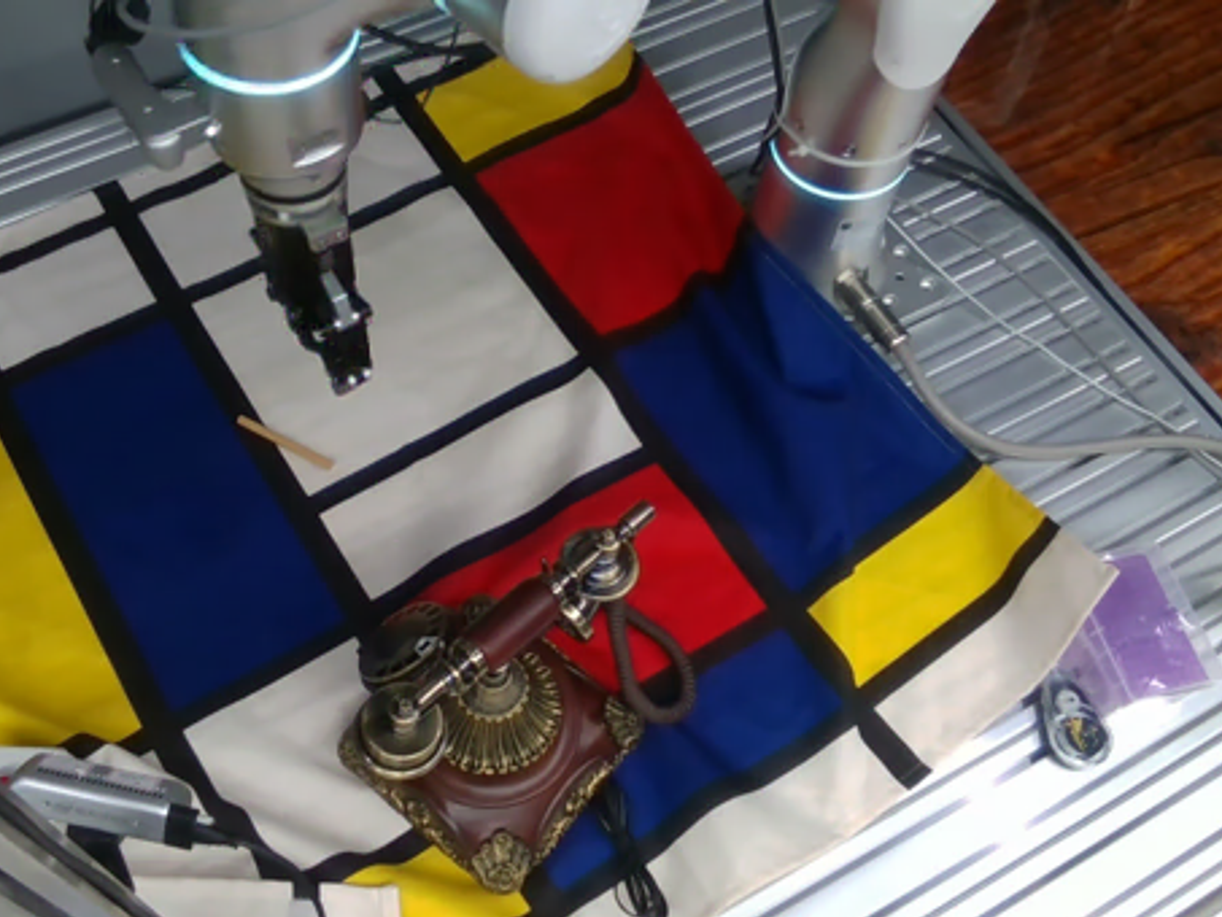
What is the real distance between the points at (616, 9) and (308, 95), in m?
0.18
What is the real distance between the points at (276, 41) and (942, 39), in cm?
53.2
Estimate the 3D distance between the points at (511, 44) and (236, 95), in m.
0.17
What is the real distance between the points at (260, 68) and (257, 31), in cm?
2.6
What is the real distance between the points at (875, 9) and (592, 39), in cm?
35.1
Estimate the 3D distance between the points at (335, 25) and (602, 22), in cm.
14.6
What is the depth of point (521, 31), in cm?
63.1
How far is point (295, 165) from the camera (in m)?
0.74
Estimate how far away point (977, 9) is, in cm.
92.3
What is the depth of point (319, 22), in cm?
66.2
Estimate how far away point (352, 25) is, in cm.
69.4
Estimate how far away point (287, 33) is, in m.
0.65
